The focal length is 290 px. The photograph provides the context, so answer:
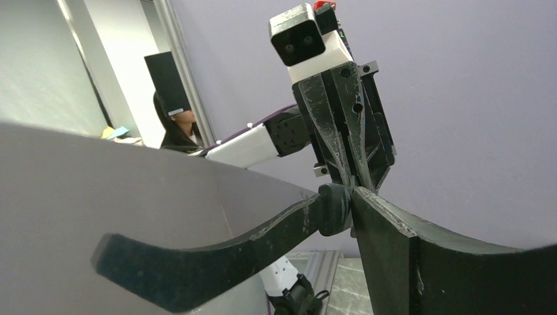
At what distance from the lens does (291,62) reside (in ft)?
0.88

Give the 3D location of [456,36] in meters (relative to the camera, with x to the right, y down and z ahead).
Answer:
(0.363, -0.251, 0.592)

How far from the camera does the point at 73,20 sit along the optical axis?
9.636 ft

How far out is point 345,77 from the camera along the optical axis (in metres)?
0.24

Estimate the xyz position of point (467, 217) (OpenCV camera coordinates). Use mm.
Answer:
(465, 155, 715)

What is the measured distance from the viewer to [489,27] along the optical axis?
0.57 metres

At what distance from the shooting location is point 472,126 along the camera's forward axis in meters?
0.64

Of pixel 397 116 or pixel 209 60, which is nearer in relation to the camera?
pixel 397 116

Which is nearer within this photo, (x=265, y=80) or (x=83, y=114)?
(x=265, y=80)

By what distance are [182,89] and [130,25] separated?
9.687 ft

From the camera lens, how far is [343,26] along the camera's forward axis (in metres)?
0.65

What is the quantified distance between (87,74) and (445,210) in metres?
3.64

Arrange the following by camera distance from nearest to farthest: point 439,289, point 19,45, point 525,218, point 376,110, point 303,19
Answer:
point 439,289 < point 303,19 < point 376,110 < point 525,218 < point 19,45

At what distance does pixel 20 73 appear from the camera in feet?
8.62

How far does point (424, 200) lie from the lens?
73.4 centimetres

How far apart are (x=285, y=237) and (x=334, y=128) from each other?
14.2 cm

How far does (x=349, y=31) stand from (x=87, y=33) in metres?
3.32

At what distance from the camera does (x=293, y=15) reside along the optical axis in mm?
245

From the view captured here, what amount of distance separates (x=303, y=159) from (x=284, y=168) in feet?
0.21

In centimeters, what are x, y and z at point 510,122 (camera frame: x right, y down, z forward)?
(49.5, -7.4, 61.6)

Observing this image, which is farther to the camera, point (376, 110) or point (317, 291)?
point (317, 291)

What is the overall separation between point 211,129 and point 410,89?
54.9 cm

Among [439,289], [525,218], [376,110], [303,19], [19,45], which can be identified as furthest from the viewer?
[19,45]
